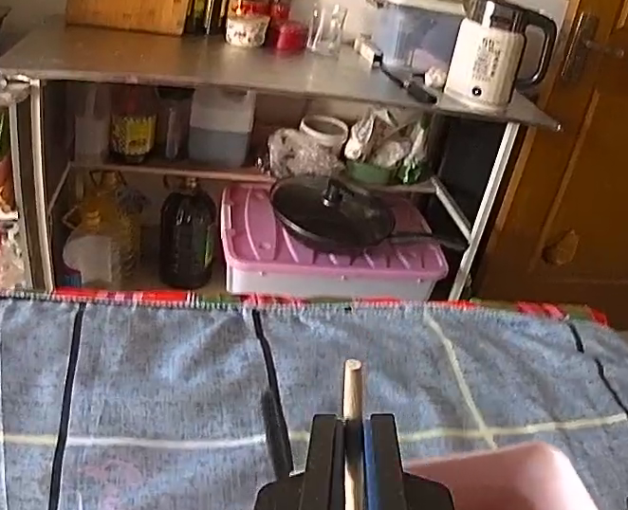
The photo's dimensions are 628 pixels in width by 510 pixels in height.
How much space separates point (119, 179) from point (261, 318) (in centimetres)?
111.4

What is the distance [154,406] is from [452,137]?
52.17 inches

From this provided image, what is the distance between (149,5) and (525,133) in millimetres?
976

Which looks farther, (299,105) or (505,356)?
(299,105)

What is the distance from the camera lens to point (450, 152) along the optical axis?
1569 mm

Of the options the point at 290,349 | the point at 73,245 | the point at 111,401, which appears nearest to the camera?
the point at 111,401

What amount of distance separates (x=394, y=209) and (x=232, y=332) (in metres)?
1.07

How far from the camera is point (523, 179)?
1418 millimetres

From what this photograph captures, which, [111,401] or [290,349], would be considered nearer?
[111,401]

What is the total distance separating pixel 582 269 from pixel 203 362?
1.49 meters

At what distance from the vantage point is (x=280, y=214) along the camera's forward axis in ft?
4.33

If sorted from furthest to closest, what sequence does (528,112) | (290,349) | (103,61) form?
1. (528,112)
2. (103,61)
3. (290,349)

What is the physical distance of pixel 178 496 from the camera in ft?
1.16

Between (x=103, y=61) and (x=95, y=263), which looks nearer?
(x=103, y=61)

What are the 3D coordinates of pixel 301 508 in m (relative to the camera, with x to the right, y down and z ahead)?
(-0.002, 0.040, 0.087)

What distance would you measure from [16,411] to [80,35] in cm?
108.5

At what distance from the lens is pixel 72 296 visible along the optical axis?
50.3 centimetres

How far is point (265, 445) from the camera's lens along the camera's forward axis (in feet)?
1.33

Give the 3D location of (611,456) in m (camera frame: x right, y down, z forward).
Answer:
(0.256, 0.174, 0.437)

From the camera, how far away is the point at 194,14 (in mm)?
1344

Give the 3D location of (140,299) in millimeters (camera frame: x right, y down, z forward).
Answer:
(-161, 40, 523)

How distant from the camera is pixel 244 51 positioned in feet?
4.24

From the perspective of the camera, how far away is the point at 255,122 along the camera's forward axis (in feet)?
5.07
